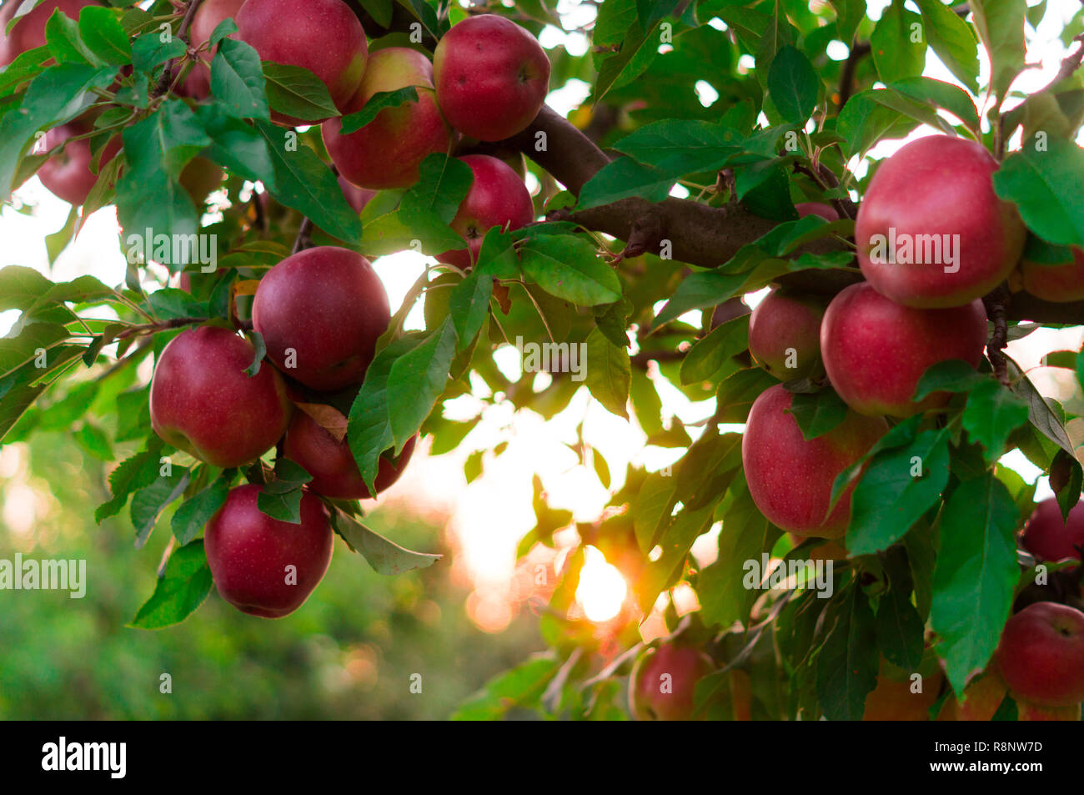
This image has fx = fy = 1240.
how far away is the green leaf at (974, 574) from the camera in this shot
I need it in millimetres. The distance between the lens and the green leaf at (974, 574) is 513 millimetres.
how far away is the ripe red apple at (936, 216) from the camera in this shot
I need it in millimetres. The distance between the lens and the ripe red apple at (936, 216) is 527 millimetres.
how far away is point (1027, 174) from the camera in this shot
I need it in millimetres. The distance between the lens and point (1027, 174) is 511 millimetres.
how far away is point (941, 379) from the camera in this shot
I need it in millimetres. The distance between the lens and point (941, 379) is 536 millimetres.
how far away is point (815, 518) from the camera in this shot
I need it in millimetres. The distance between the lens and point (815, 518) is 647 millimetres.
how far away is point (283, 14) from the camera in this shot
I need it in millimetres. The distance between the lens and point (283, 14) is 655 millimetres.
